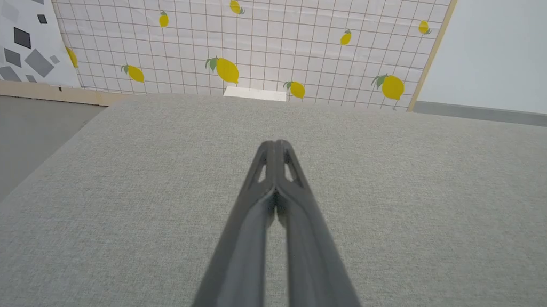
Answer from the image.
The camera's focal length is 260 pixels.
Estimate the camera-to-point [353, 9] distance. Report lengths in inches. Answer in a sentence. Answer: Measured from the camera, point [353, 9] is 30.7 inches away.
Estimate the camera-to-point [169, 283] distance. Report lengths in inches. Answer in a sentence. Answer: Measured from the camera, point [169, 283] is 7.8 inches away.
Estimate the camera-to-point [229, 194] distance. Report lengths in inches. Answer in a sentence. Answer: Measured from the camera, point [229, 194] is 10.5 inches away.
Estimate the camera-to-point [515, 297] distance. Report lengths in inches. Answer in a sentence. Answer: Measured from the camera, point [515, 297] is 8.3 inches away.
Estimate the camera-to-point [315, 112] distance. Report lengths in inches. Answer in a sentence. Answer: Measured from the camera, point [315, 112] is 16.7 inches away.
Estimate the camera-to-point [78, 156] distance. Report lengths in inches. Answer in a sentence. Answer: Measured from the camera, point [78, 156] is 11.7 inches away.
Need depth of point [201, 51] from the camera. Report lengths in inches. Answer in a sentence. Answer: In this image, the depth of point [201, 51] is roughly 34.4 inches.
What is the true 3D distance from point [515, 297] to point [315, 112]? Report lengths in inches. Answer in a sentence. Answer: Measured point to point, point [515, 297] and point [315, 112] are 12.0 inches apart.
